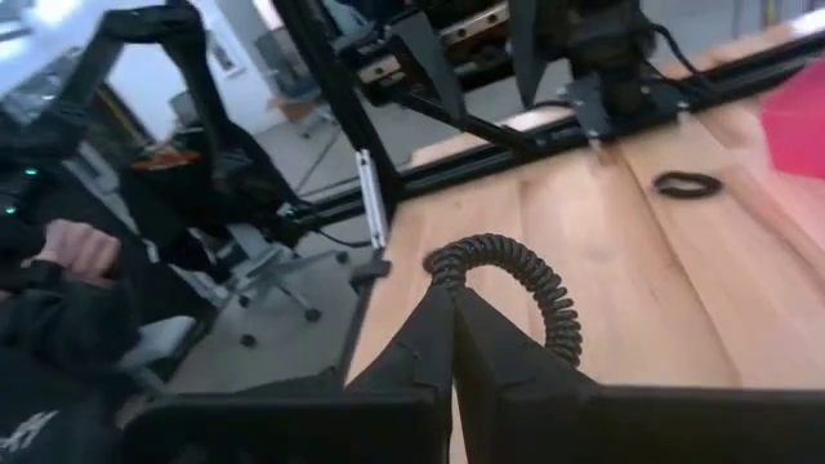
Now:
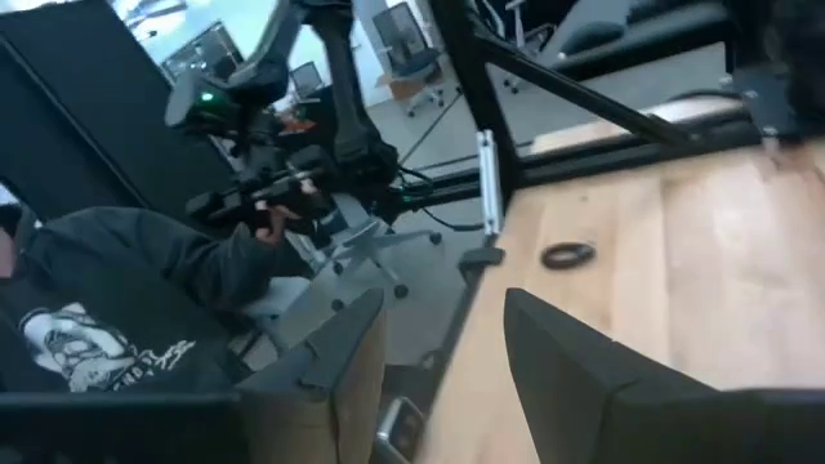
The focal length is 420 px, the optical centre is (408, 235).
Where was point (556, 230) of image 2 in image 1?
[435, 236]
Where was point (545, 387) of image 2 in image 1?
on the gripper
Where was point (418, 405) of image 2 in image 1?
hidden
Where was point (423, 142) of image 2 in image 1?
[321, 162]
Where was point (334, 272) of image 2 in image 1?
[240, 306]
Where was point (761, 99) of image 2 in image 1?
[585, 107]
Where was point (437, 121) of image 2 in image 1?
[333, 141]
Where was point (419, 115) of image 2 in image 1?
[314, 136]
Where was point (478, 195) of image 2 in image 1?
[363, 212]
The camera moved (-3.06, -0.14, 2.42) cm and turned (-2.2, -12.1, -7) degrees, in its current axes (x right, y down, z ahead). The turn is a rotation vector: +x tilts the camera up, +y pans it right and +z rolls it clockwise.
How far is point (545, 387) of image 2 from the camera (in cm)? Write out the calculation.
Same point in image 1: it moves with the camera, so can't triangulate
Depth by eye ≈ 8.2 cm
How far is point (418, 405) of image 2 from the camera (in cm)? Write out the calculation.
Same point in image 1: hidden, so can't triangulate
Depth by eye ≈ 37.1 cm
